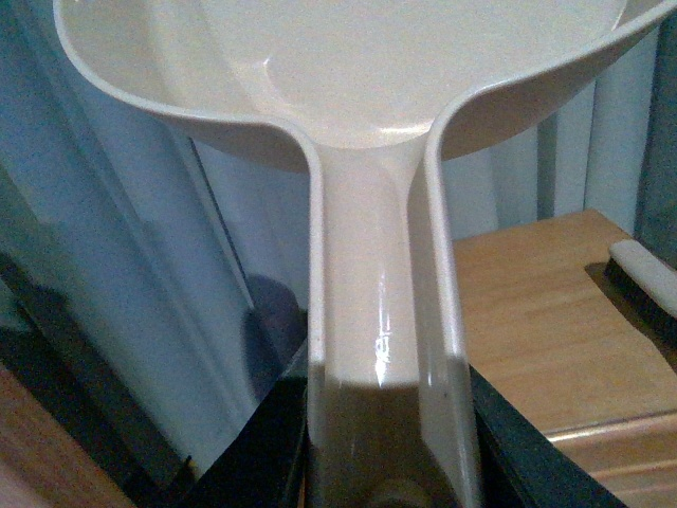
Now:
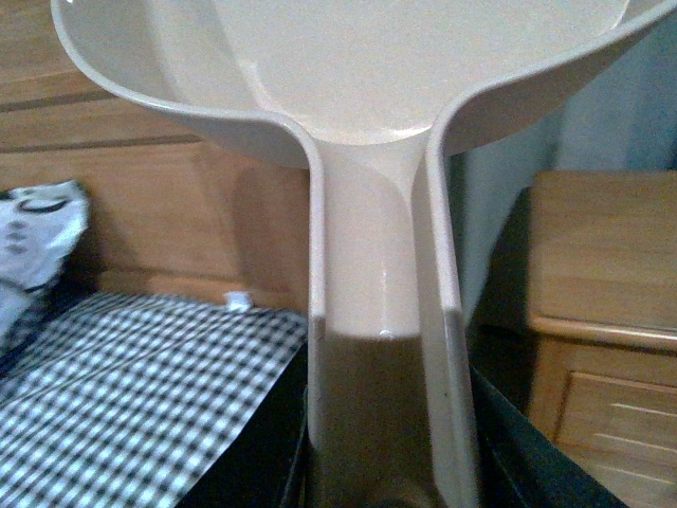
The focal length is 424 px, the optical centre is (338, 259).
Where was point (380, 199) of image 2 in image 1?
moved
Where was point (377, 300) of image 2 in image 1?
moved
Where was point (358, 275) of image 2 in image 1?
moved
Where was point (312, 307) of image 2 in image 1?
moved
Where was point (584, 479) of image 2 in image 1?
on the gripper
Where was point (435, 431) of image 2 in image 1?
on the gripper
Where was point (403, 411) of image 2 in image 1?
on the gripper
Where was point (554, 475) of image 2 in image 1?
on the gripper
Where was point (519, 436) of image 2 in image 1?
on the gripper
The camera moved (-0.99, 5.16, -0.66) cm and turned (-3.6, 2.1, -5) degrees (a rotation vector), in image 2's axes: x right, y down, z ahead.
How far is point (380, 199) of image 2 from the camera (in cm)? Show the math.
Match in image 1: it moved, so can't triangulate
Depth by eye ≈ 11.5 cm
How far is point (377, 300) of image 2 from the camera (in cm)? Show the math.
Match in image 1: it moved, so can't triangulate
Depth by eye ≈ 10.1 cm
